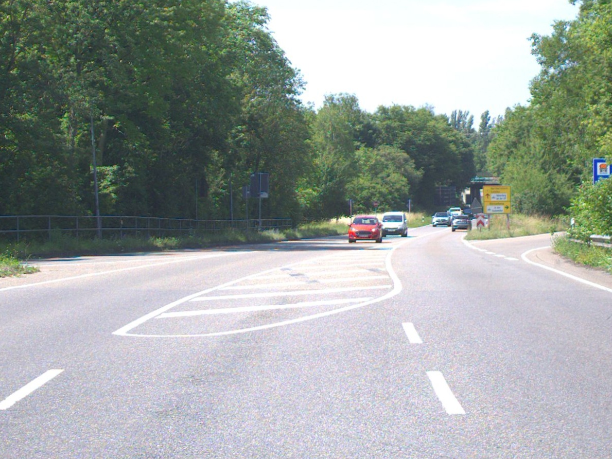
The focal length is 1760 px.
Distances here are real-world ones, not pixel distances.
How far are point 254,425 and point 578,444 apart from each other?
7.06 ft

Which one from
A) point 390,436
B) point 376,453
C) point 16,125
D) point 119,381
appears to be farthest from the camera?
point 16,125

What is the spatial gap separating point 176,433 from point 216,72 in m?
67.8

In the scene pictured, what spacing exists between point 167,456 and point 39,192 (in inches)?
2097

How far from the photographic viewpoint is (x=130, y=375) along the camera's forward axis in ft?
48.3

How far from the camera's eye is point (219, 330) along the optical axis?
19875 millimetres

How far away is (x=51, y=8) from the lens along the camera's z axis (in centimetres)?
6537

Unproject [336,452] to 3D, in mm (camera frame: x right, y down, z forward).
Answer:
(180, 1305, 10412)

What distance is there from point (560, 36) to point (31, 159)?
20427 millimetres

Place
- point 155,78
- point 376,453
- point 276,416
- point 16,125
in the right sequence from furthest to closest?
point 155,78 → point 16,125 → point 276,416 → point 376,453

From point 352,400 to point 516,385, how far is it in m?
1.72

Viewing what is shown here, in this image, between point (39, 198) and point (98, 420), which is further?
point (39, 198)

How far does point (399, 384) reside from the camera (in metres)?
14.1

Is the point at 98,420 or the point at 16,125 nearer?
the point at 98,420

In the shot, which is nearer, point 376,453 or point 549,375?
point 376,453

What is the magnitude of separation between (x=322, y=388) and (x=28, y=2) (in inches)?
2104

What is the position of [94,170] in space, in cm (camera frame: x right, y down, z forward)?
(-804, -222, 6711)

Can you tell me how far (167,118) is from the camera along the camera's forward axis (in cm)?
7687

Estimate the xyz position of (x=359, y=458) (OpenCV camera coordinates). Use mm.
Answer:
(307, 1310, 10152)

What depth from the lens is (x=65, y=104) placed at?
62.8 metres

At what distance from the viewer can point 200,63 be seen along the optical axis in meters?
72.2

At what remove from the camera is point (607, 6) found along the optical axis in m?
57.6

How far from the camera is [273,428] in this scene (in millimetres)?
11496
